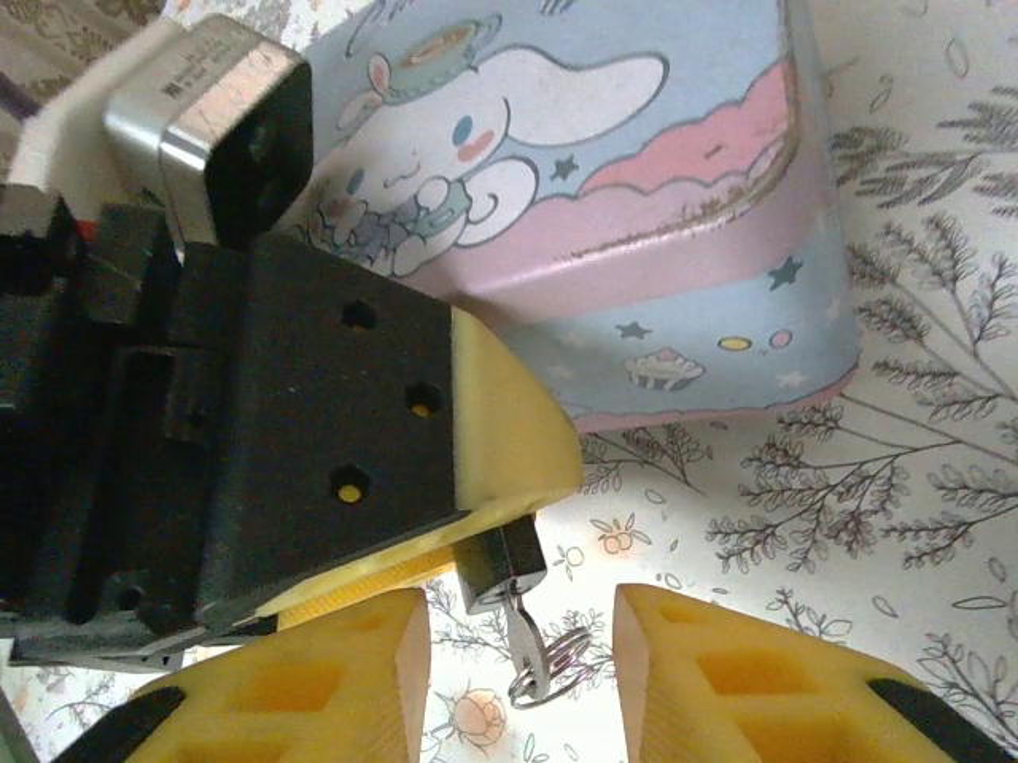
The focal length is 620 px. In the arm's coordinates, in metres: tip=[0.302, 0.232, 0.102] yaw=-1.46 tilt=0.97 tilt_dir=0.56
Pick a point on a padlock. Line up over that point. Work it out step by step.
Padlock: pixel (509, 555)
Going straight down, the gripper lands at: (703, 623)
Offset right in the picture ~ -0.012 m
Offset up in the picture ~ 0.011 m
Picture right, in the arm's axes = (cos(yaw), sin(yaw)) = (cos(-1.46), sin(-1.46)) = (0.111, -0.994)
Picture up, in the arm's axes = (-sin(yaw), cos(yaw)) = (0.994, 0.111)
Move = offset right * picture right + offset up * picture up = -0.012 * (0.111, -0.994) + 0.011 * (0.994, 0.111) = (0.010, 0.013) m
New position = tip + move = (0.302, 0.232) + (0.010, 0.013) = (0.312, 0.245) m
Distance to move = sqrt(0.010**2 + 0.013**2) = 0.016 m
Already lined up (within 0.02 m)? 0.016 < 0.02, so yes
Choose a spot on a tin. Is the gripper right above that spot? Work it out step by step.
Tin: pixel (637, 207)
Going straight down, the gripper lands at: (703, 623)
Offset right in the picture ~ 0.027 m, ignoring height (the point only appears left of the landing spot because of the viewpoint)
Offset up in the picture ~ 0.061 m
Picture right, in the arm's axes = (cos(yaw), sin(yaw)) = (cos(-1.46), sin(-1.46)) = (0.111, -0.994)
Picture up, in the arm's axes = (-sin(yaw), cos(yaw)) = (0.994, 0.111)
Move = offset right * picture right + offset up * picture up = 0.027 * (0.111, -0.994) + 0.061 * (0.994, 0.111) = (0.064, -0.020) m
New position = tip + move = (0.302, 0.232) + (0.064, -0.020) = (0.366, 0.212) m
Distance to move = sqrt(0.064**2 + (-0.020)**2) = 0.067 m
Lined up (within 0.02 m)? 0.067 >= 0.02, so no
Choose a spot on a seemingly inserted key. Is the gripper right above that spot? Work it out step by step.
Seemingly inserted key: pixel (538, 650)
Going straight down, the gripper lands at: (703, 623)
Offset right in the picture ~ -0.013 m
Offset up in the picture ~ -0.005 m
Picture right, in the arm's axes = (cos(yaw), sin(yaw)) = (cos(-1.46), sin(-1.46)) = (0.111, -0.994)
Picture up, in the arm's axes = (-sin(yaw), cos(yaw)) = (0.994, 0.111)
Move = offset right * picture right + offset up * picture up = -0.013 * (0.111, -0.994) + (-0.005) * (0.994, 0.111) = (-0.006, 0.012) m
New position = tip + move = (0.302, 0.232) + (-0.006, 0.012) = (0.296, 0.244) m
Distance to move = sqrt((-0.006)**2 + 0.012**2) = 0.013 m
Lined up (within 0.02 m)? 0.013 < 0.02, so yes
